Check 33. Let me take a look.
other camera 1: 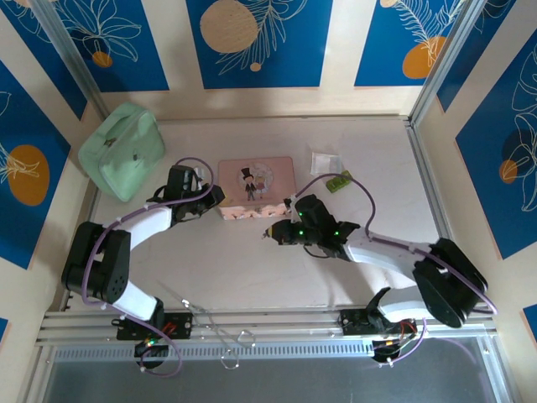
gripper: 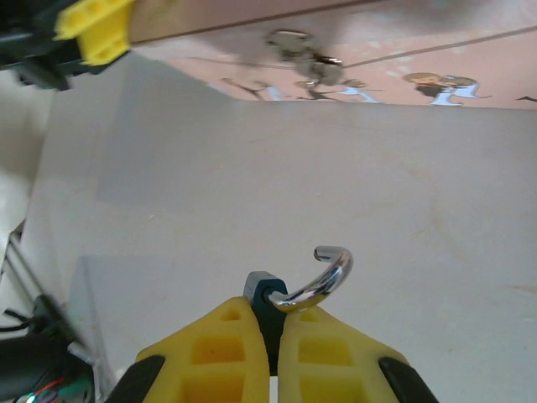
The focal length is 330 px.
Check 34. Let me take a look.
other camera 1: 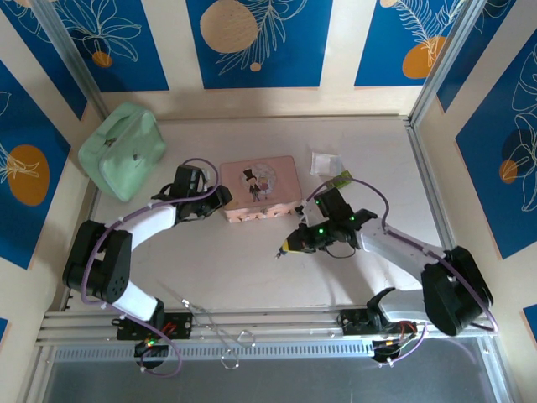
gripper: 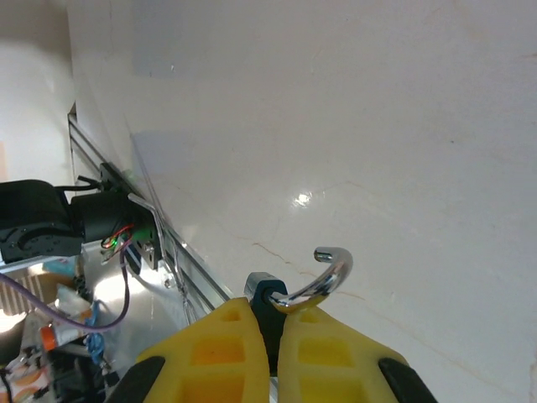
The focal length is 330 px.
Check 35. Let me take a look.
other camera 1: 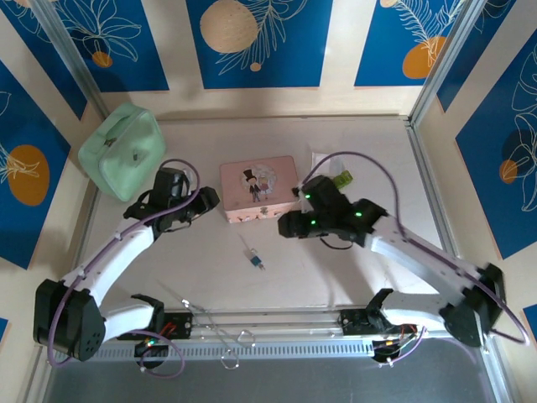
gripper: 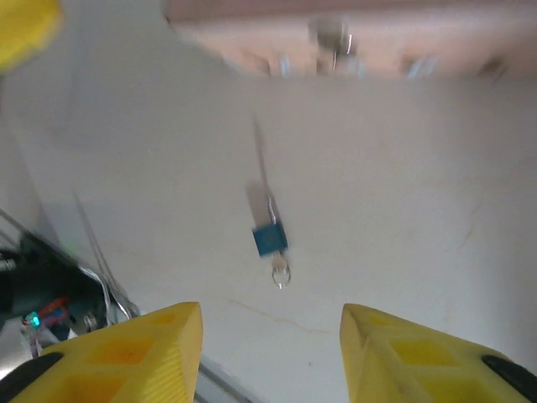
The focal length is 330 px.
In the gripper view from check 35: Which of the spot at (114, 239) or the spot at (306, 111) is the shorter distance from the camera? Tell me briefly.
That would be the spot at (306, 111).
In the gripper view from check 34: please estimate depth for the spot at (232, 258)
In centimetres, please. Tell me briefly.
The camera is 28.0 centimeters from the spot at (232, 258).
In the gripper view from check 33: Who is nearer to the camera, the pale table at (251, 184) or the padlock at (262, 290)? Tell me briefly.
Should be the padlock.
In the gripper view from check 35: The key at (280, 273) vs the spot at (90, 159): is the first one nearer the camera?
yes
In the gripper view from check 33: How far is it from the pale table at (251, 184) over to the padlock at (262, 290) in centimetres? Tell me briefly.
Estimated: 14.3 centimeters.
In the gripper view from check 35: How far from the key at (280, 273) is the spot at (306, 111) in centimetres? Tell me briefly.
About 13.7 centimeters apart.
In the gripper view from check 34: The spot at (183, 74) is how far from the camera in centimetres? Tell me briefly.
I'd say 28.8 centimeters.
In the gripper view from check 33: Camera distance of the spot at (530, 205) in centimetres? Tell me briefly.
13.0 centimeters.
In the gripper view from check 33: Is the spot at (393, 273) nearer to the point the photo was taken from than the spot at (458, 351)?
no
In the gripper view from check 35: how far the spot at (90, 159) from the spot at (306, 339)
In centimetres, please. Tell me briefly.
Looks like 33.5 centimeters.
